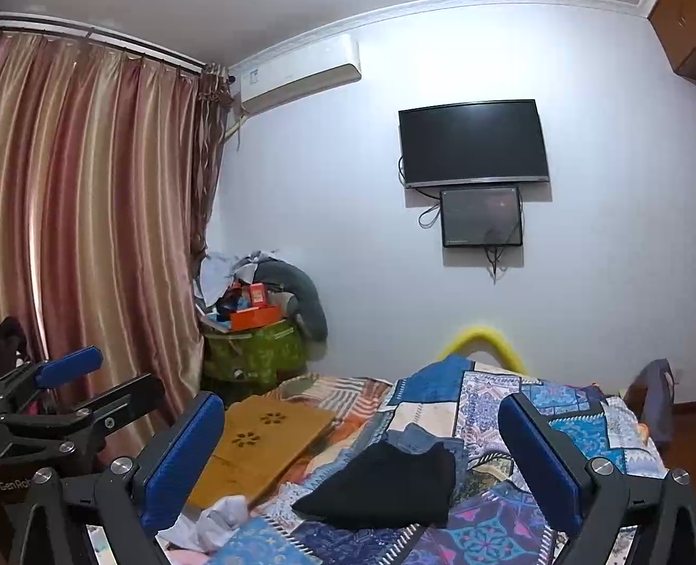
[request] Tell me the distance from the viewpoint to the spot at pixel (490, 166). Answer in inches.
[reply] 55.4 in
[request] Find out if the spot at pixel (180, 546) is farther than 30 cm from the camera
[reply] Yes
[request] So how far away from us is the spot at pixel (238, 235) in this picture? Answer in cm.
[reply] 218.2 cm
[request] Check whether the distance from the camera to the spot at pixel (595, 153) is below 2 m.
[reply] Yes
